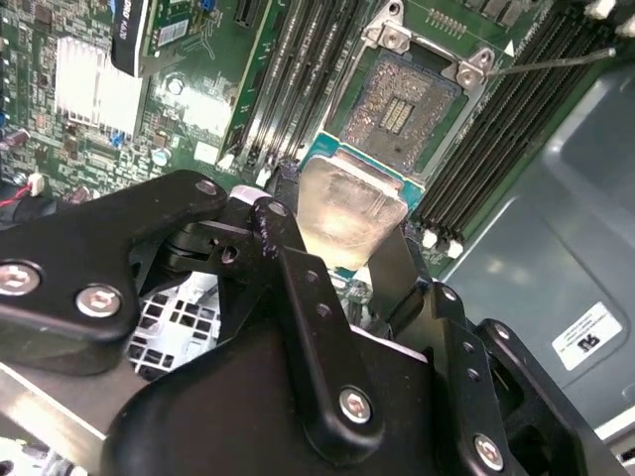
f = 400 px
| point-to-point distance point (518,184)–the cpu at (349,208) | 15.6 centimeters |
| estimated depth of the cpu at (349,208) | 14.5 centimeters |
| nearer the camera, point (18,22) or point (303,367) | Point (303,367) |
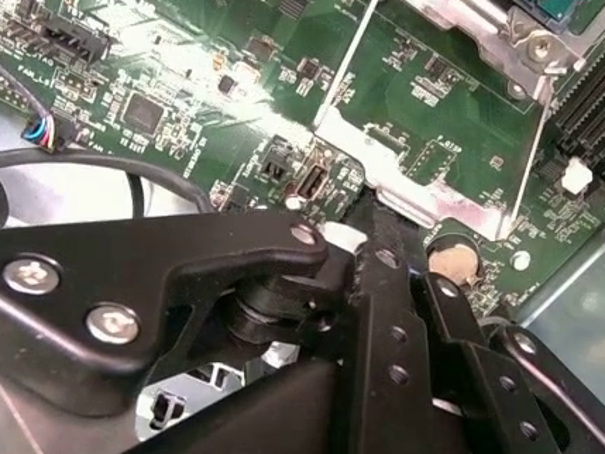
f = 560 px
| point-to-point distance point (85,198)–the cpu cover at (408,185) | 12.4 centimeters |
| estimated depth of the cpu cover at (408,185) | 19.8 centimeters |
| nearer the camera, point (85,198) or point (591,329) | Point (591,329) |
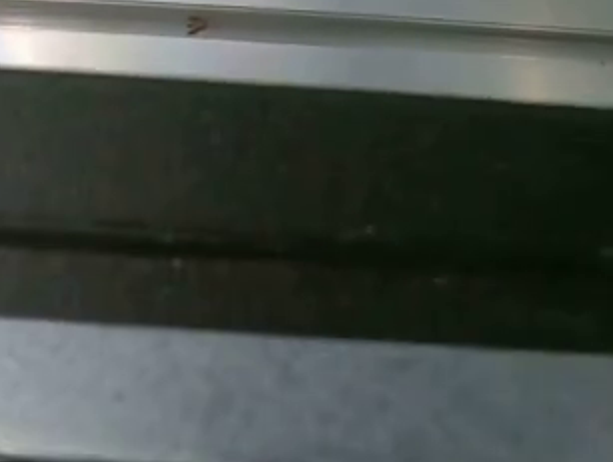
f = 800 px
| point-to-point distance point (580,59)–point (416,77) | 4.7 centimeters |
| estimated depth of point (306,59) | 22.4 centimeters |
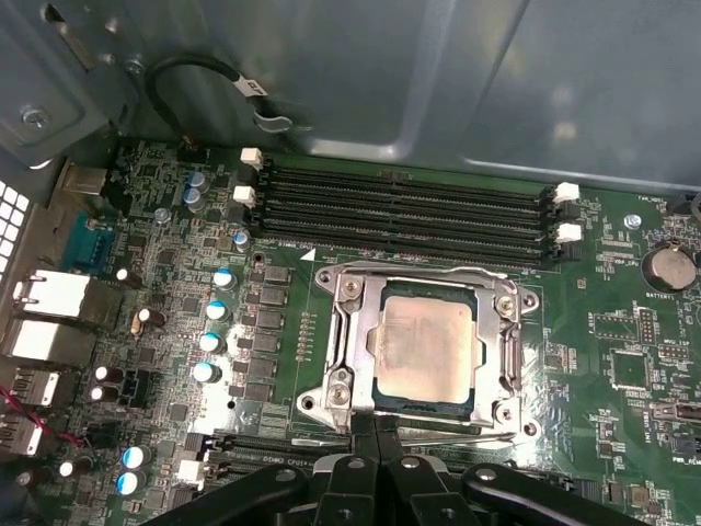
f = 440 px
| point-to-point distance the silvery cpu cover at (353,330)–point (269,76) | 11.1 centimeters |
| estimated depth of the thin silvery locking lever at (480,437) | 17.8 centimeters |
